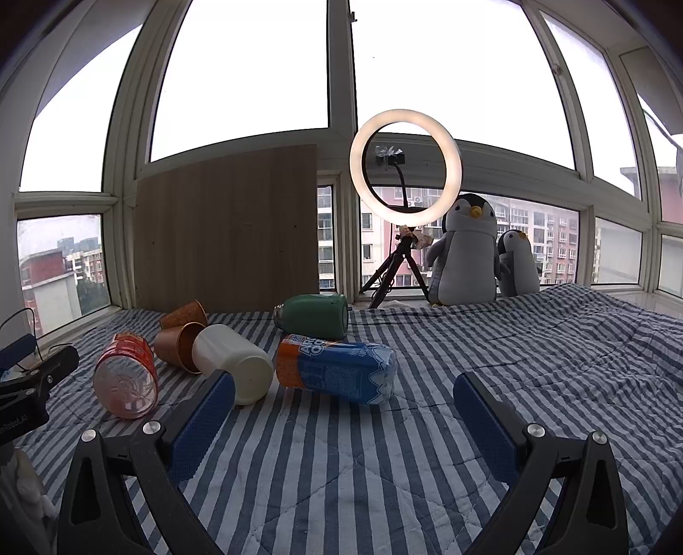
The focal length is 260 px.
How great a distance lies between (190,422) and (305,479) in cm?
14.7

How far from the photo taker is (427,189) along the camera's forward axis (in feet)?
1.903

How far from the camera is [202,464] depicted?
0.171 metres

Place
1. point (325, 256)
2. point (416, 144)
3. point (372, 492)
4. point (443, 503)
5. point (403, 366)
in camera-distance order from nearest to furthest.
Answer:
point (443, 503), point (372, 492), point (403, 366), point (416, 144), point (325, 256)

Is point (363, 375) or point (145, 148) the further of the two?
point (145, 148)

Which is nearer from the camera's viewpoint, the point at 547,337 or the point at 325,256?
the point at 547,337

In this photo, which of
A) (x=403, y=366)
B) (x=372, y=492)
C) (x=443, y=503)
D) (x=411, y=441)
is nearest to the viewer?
(x=443, y=503)

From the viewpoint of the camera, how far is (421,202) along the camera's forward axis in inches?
21.88

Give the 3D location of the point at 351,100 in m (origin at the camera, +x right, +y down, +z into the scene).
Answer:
(0.022, -0.515, 0.553)

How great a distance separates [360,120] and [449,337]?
23.15 inches

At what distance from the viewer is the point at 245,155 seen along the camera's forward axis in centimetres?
55.1

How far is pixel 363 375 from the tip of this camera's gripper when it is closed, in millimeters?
125

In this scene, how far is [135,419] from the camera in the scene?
20.6cm

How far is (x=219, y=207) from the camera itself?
566mm

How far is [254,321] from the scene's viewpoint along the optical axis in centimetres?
52.3

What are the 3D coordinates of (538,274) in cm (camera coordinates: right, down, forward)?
(65.3, -7.3, 70.0)

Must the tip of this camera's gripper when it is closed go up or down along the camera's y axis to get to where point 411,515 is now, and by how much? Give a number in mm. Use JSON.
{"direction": "down", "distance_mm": 116}

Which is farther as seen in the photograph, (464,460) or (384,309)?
(384,309)

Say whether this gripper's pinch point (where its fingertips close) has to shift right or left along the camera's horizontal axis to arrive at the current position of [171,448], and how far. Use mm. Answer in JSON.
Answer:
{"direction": "left", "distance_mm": 51}

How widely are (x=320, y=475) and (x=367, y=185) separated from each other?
559mm

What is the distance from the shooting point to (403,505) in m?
0.140

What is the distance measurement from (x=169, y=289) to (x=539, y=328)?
0.878 m

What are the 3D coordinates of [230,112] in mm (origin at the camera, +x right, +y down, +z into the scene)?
(-321, -524, 569)

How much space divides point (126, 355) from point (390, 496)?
0.282m

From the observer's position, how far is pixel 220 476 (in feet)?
0.534

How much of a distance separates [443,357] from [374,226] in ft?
1.403

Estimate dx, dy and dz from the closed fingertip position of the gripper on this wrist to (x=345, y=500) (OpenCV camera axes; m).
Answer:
(0.001, 0.112, 0.020)
